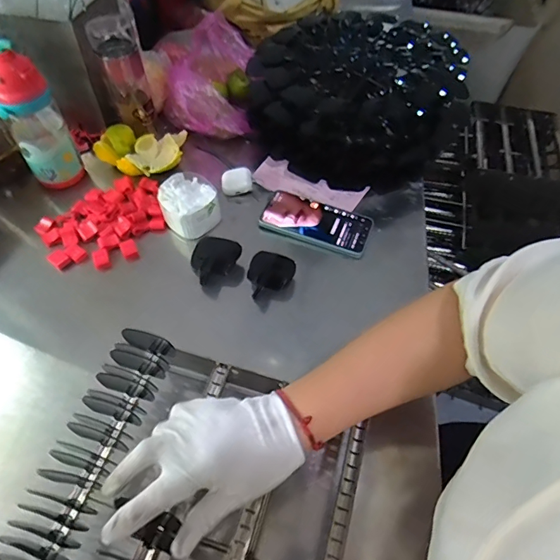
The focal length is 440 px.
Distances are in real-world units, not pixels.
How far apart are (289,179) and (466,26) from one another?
966 millimetres

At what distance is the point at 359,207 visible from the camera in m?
0.700

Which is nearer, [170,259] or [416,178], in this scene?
[170,259]

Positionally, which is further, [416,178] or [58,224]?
[416,178]

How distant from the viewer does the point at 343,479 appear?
414 mm

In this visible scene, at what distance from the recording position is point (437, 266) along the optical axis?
1.053 m

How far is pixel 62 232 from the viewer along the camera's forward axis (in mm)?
643

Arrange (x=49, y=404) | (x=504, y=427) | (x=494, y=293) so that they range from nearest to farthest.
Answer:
1. (x=504, y=427)
2. (x=494, y=293)
3. (x=49, y=404)

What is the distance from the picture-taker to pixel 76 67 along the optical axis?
2.282 feet

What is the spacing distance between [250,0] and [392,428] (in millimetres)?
819

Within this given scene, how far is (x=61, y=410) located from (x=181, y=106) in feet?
1.613

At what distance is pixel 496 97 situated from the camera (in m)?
1.739

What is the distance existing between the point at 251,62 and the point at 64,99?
322 millimetres

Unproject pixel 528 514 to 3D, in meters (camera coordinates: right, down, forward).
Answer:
(0.133, 0.125, 0.237)

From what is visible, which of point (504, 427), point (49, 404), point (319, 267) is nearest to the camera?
point (504, 427)

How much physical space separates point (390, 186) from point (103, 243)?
0.456 meters

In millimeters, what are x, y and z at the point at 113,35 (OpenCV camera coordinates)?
(-247, -363, 648)

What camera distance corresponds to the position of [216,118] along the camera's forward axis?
717 mm

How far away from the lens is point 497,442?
0.979ft

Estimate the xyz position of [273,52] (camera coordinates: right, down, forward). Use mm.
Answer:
(-11, -391, 745)

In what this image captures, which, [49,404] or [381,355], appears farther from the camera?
[49,404]

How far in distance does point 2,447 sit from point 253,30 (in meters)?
0.853

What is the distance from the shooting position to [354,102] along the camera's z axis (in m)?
0.682
